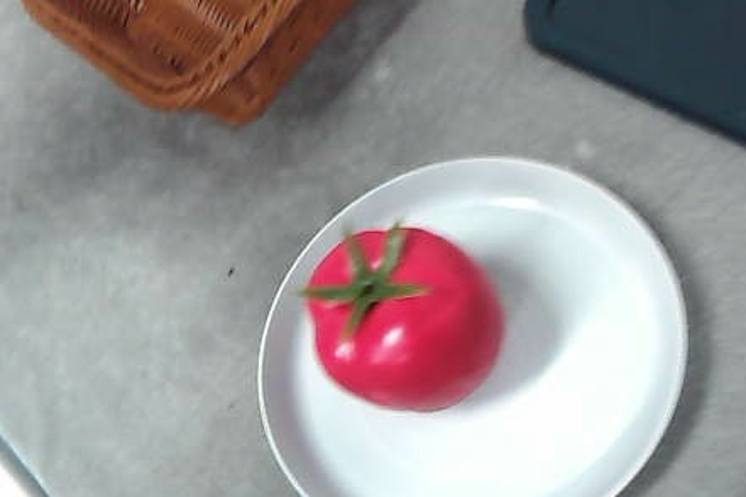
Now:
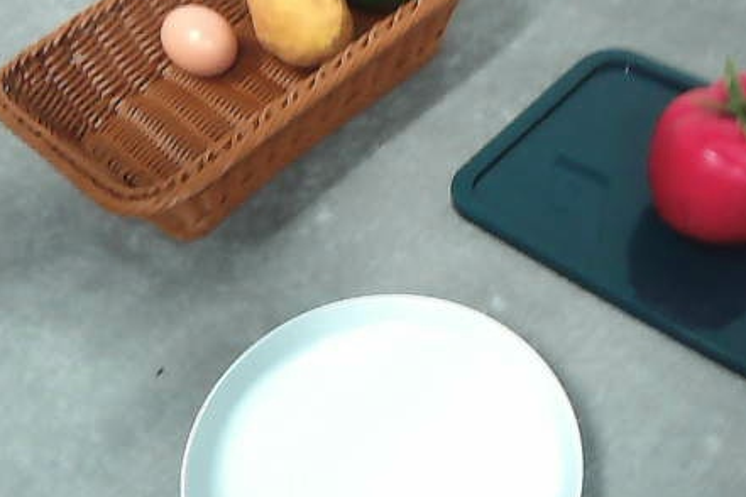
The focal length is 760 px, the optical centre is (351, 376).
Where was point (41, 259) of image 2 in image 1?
[105, 165]
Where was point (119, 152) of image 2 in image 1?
[163, 36]
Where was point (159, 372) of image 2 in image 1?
[230, 272]
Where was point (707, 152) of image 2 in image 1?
out of view
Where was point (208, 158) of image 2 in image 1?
[244, 30]
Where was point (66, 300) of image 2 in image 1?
[134, 206]
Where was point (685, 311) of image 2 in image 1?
out of view
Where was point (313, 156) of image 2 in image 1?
[367, 3]
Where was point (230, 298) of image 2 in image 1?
[293, 183]
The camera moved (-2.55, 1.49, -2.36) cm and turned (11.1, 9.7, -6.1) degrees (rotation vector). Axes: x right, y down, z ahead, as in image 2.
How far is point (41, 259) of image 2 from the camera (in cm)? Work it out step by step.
Same point in image 1: (105, 165)
Lens distortion: small
Corrected for the turn = (105, 165) rotated by (-11.1, -9.7, 6.1) degrees = (-16, 276)
Disparity in x = -16 - 41 = -57 px
Pixels from centre = -16 - 351 = -367 px
Depth = (focal length * move right - pixels from centre * move ahead) / disparity = (760 * (-2.55) - (-367) * (-2.36)) / (-57) = (-1938 - 866.12) / (-57) = -2804.12 / (-57) = 49.2 cm
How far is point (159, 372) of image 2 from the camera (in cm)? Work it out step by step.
Same point in image 1: (230, 272)
Lens distortion: small
Corrected for the turn = (230, 272) rotated by (-11.1, -9.7, 6.1) degrees = (99, 399)
Disparity in x = 99 - 159 = -60 px
Pixels from centre = 99 - 351 = -252 px
Depth = (focal length * move right - pixels from centre * move ahead) / disparity = (760 * (-2.55) - (-252) * (-2.36)) / (-60) = (-1938 - 594.72) / (-60) = -2532.72 / (-60) = 42.2 cm
